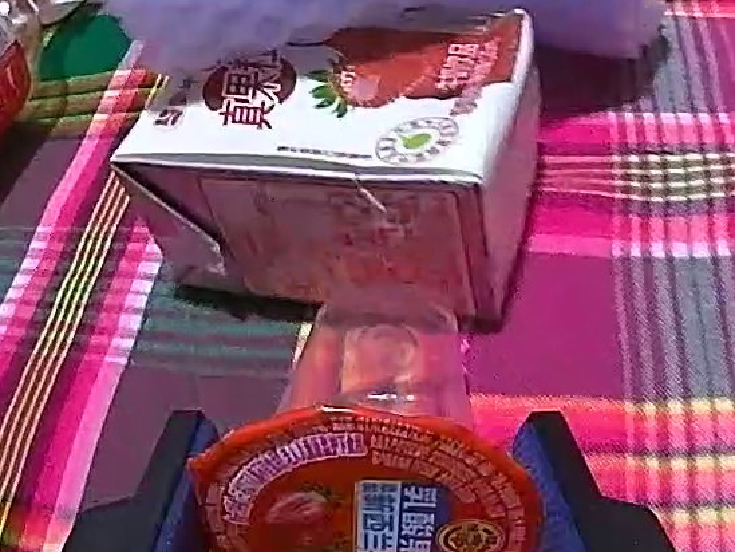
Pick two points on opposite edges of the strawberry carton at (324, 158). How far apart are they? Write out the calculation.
Actual size: about 5.3 cm
Endpoints: (309, 302), (337, 34)
Size in the image = sqrt((337 - 309)^2 + (302 - 34)^2) = 269 px
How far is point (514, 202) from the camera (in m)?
0.148
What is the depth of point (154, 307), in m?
0.172
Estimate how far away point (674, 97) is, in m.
0.182
